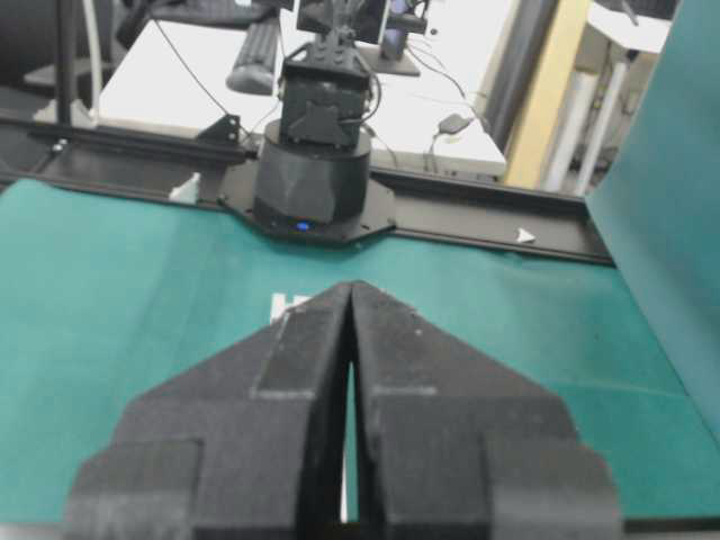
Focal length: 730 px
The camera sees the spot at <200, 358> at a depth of 57.7 cm.
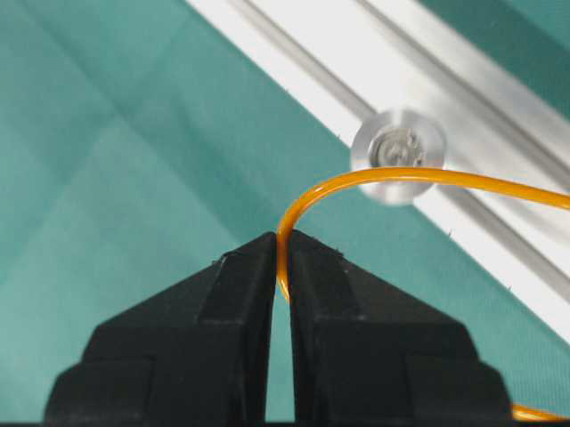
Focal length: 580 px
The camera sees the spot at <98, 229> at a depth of 33.2 cm.
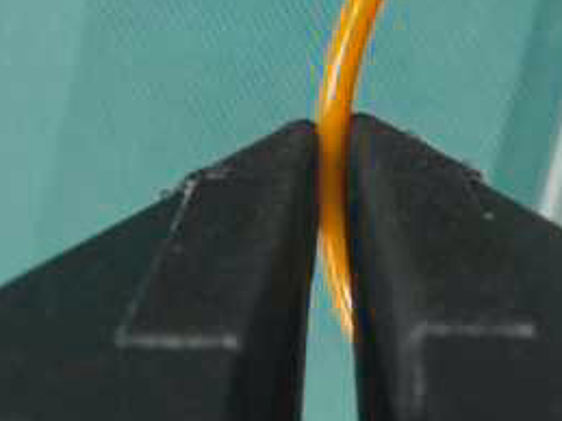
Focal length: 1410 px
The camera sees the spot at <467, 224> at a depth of 11.1 cm.
